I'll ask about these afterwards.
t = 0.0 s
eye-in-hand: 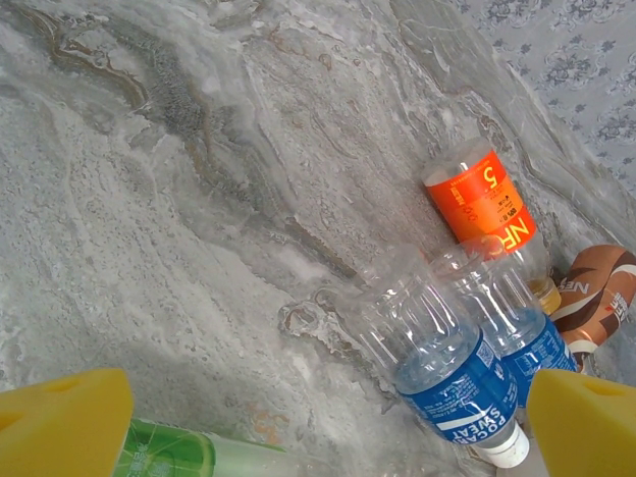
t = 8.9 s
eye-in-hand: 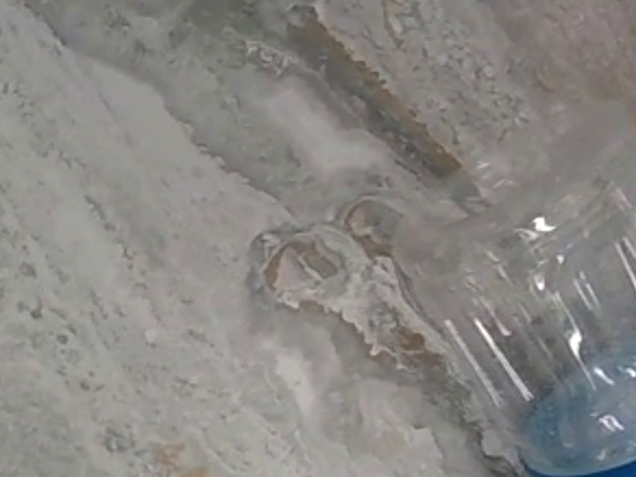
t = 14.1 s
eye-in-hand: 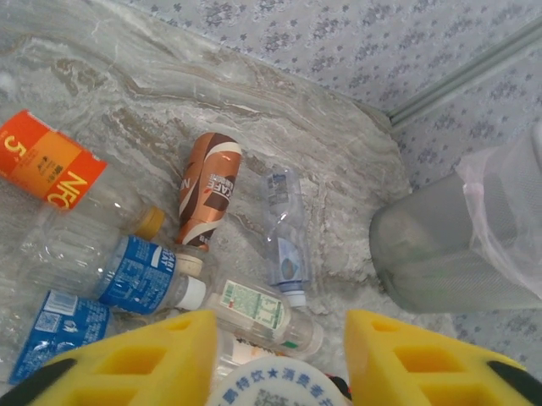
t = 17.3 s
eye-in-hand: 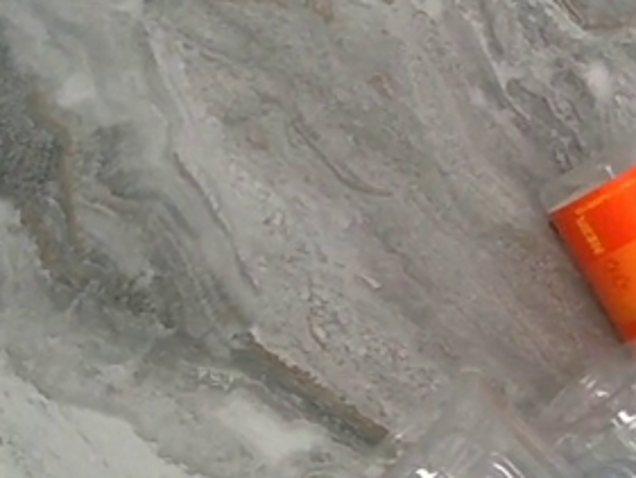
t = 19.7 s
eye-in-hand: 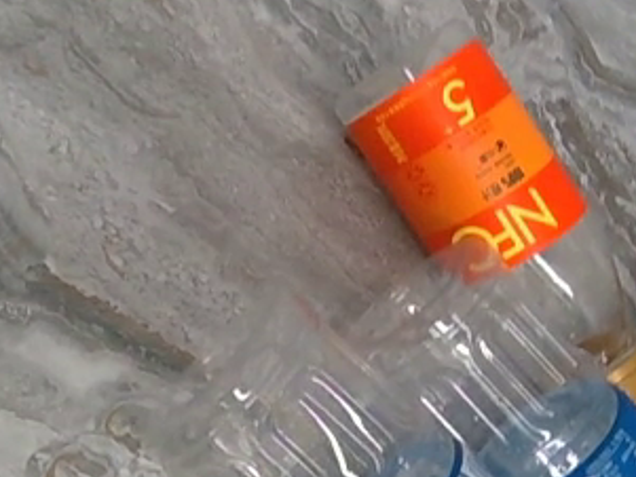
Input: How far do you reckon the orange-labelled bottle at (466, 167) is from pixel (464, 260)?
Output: around 1.3in
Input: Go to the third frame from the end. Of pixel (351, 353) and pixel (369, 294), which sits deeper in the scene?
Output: pixel (369, 294)
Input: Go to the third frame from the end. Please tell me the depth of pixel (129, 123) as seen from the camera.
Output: around 15.4in
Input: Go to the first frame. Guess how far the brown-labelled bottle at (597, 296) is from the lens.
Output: around 13.7in
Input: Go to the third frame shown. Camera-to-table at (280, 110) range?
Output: around 22.6in
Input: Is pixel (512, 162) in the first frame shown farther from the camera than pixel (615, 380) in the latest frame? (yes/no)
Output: yes
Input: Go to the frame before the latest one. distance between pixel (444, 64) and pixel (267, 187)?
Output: around 4.1in
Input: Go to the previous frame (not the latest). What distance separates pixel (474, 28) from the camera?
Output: around 15.8in
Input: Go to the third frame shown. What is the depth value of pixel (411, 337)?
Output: around 2.8in
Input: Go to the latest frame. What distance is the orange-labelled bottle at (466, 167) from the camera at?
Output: around 11.9in
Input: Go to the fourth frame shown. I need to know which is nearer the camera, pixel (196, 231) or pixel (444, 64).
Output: pixel (196, 231)
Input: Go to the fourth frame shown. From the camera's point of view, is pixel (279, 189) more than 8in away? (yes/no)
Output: yes
